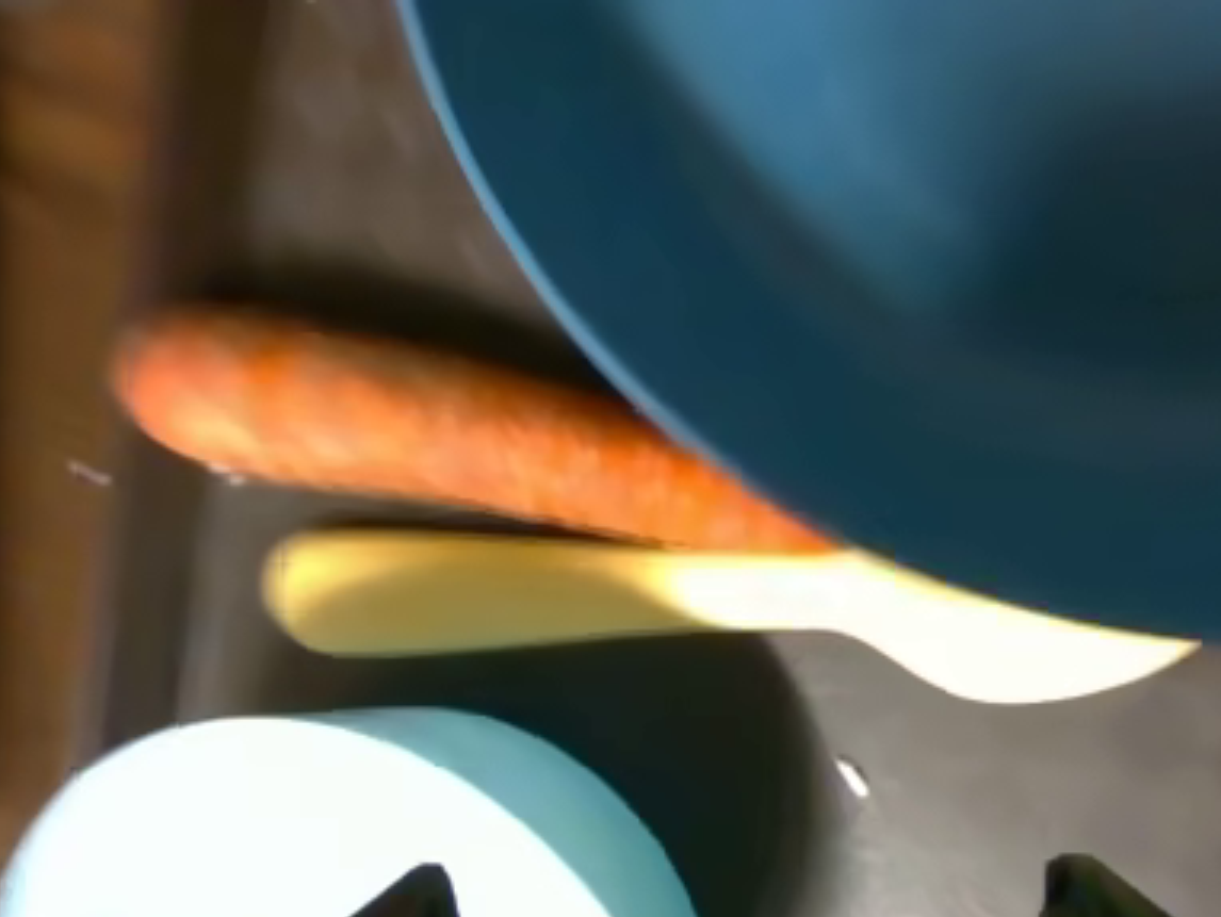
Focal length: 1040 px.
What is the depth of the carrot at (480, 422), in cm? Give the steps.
True size ≈ 2.0 cm
Edge pixels: (464, 501), (491, 370)
Size in the image = √((491 - 464)² + (501 - 370)²) = 134 px
Depth = focal length · true size / size in the image = 1040 · 2.0 / 134 = 15.5 cm
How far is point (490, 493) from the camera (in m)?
0.154
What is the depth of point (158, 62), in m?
0.183
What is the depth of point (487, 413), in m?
0.153
